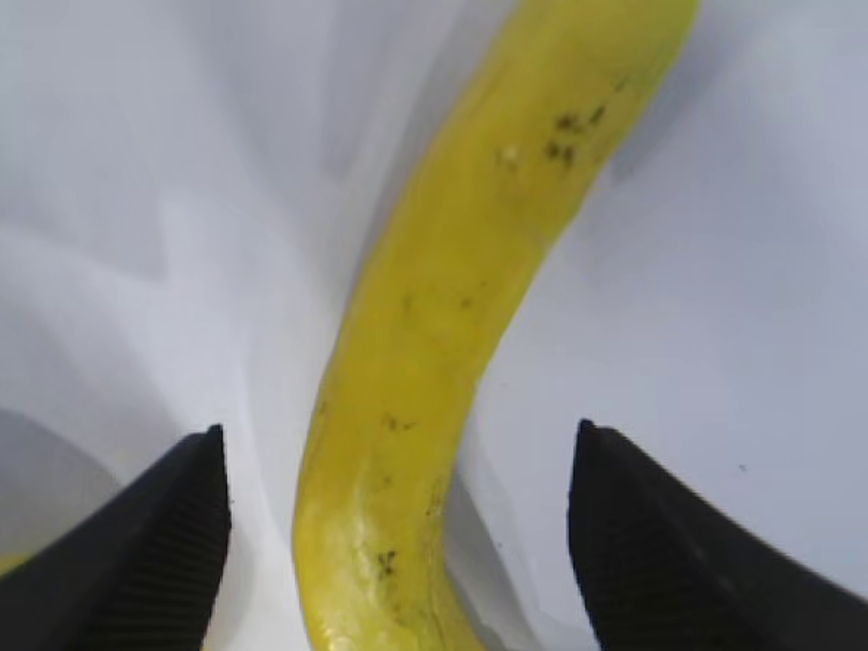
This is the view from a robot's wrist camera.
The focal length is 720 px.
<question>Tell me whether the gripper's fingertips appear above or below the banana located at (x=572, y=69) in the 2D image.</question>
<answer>Below.</answer>
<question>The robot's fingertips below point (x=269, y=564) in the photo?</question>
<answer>No.</answer>
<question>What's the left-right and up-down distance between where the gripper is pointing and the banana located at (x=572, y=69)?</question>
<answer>Right 32 mm, up 61 mm.</answer>
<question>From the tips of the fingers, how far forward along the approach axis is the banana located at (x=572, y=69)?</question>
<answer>About 34 mm.</answer>
